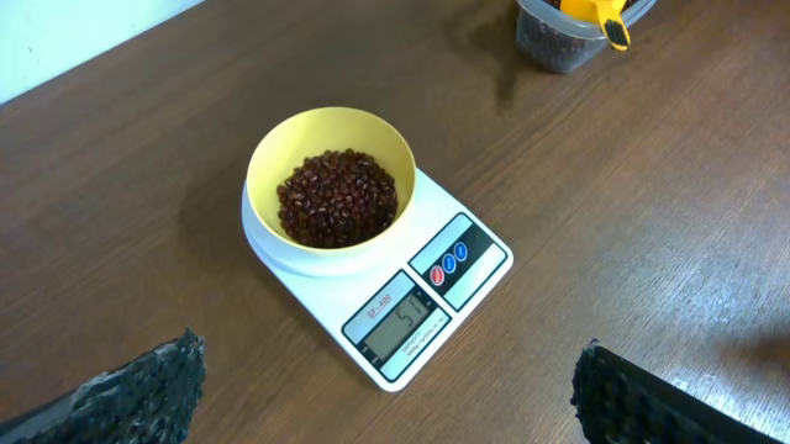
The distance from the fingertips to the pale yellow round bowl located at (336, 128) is 25.6 cm.
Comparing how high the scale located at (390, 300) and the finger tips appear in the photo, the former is higher.
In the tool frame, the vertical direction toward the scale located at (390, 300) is down.
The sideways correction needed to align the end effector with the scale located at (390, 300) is 0.3 cm to the left.
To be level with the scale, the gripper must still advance 18.2 cm.
